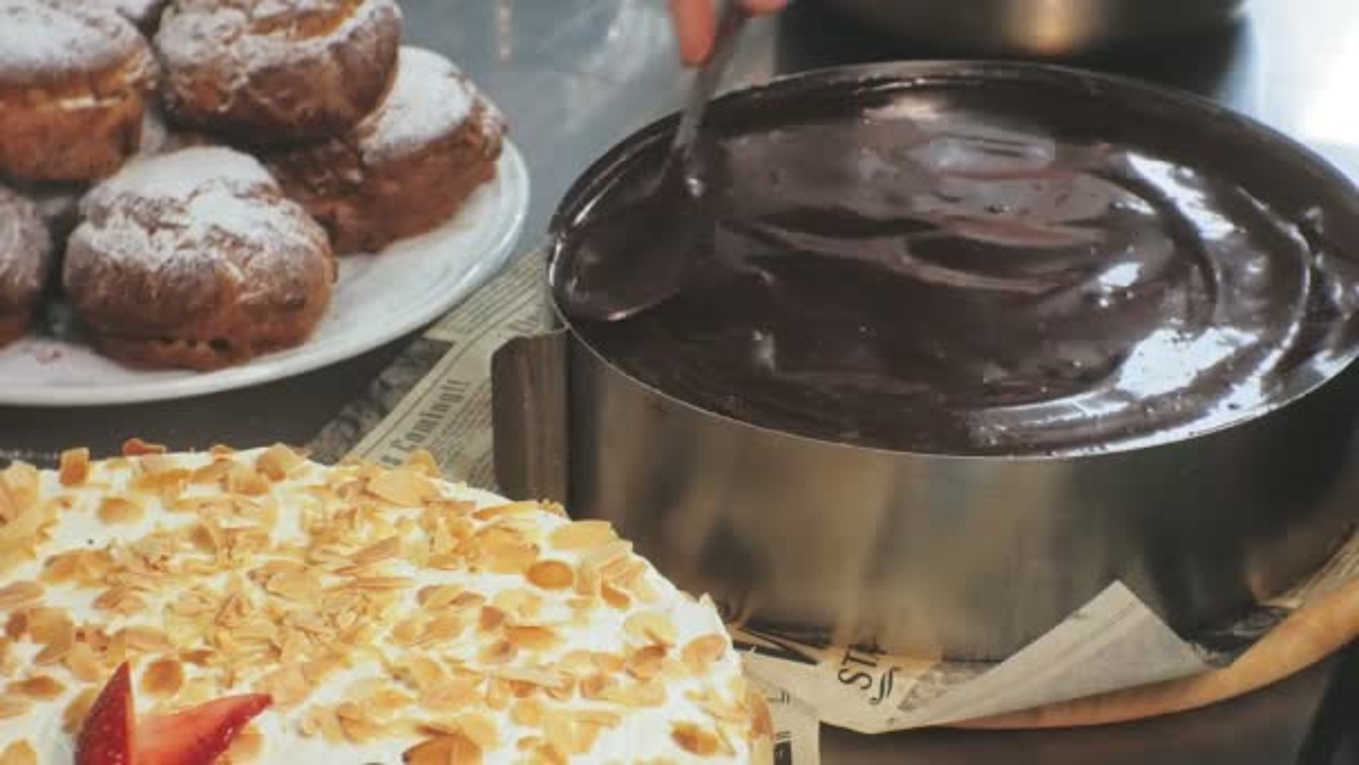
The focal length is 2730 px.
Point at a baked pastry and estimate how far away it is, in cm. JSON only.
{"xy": [195, 262], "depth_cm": 81.0}
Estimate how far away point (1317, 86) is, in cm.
100.9
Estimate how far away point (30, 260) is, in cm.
82.1
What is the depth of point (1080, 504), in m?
0.683
